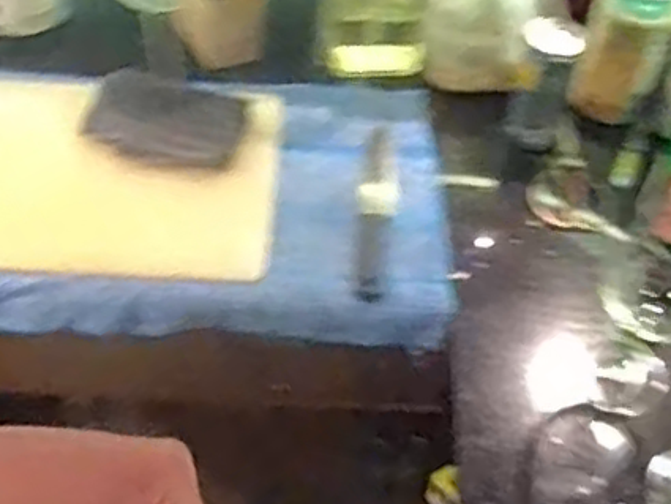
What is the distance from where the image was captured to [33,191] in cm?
93.3

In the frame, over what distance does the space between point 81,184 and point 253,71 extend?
9.97 inches

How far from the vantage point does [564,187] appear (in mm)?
984

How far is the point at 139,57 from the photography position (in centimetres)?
108.5

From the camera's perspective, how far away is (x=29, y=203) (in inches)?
36.55

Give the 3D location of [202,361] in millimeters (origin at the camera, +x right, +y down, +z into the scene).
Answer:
(-154, 127, 1077)

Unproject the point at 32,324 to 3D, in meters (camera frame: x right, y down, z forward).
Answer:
(-0.288, 0.069, 0.885)

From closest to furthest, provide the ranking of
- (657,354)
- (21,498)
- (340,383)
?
(21,498) → (657,354) → (340,383)

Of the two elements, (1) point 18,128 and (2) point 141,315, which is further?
(1) point 18,128

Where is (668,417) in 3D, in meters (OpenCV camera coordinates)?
(0.296, 0.148, 0.802)

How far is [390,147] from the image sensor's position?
99.8 cm

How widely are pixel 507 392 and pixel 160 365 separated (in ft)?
1.432

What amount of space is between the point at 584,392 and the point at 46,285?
20.64 inches

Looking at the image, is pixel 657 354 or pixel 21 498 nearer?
pixel 21 498

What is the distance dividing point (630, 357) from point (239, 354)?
451 millimetres

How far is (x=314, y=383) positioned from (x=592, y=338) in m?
0.349

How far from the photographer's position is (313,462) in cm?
109.9

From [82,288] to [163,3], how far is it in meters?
0.377

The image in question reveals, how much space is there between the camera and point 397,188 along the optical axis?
3.148 ft

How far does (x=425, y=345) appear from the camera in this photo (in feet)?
2.935

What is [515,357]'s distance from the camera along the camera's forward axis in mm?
852

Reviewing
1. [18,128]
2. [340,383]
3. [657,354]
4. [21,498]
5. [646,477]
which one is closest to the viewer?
[21,498]

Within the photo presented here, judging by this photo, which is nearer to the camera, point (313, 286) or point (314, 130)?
point (313, 286)
